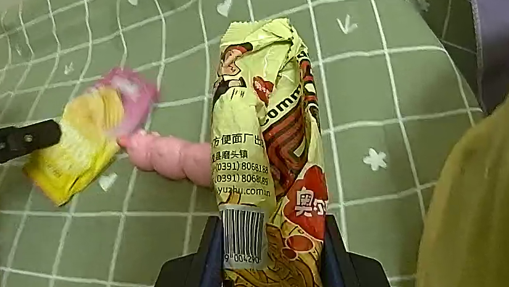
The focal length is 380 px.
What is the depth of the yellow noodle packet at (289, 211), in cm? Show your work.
Physical span ≈ 3.2 cm
Opposite edges: (223, 218), (327, 208)
Span in pixels = √((327 − 223)² + (218 − 208)²) = 104 px
Depth = focal length × physical span / span in pixels = 380 × 3.2 / 104 = 11.7 cm
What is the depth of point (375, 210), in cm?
20.8
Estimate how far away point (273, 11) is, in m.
0.282
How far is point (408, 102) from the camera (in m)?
0.234
